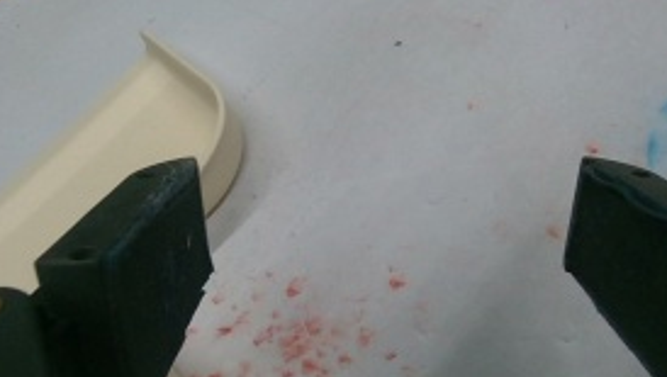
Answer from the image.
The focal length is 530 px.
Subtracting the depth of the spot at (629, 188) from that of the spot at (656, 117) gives 0.059m.
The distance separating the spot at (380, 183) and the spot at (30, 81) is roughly 0.211m.
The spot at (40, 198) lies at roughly 0.226m from the camera.
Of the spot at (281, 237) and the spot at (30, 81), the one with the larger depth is the spot at (30, 81).
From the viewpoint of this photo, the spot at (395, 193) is 0.167m away.
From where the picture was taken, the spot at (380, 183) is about 0.171m away.
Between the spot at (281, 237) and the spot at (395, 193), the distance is 0.040m.
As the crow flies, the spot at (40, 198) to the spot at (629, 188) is 0.221m.
